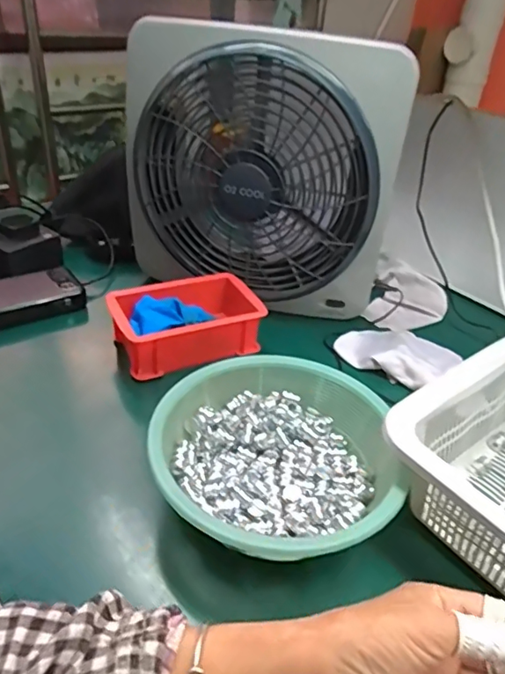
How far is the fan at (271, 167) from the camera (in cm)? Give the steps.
Endpoints: (275, 28), (277, 312)
Physical size ≈ 31.3 cm
Size in pixels = sqrt((277 - 275)^2 + (312 - 28)^2) = 284 px
Focal length ≈ 530 px
Depth = focal length * physical size / size in pixels = 530 * 31.3 / 284 = 58.4 cm
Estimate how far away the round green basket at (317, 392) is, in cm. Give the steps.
Endpoints: (151, 469), (406, 471)
Physical size ≈ 19.6 cm
Size in pixels = sqrt((406 - 151)^2 + (471 - 469)^2) = 255 px
Depth = focal length * physical size / size in pixels = 530 * 19.6 / 255 = 40.7 cm
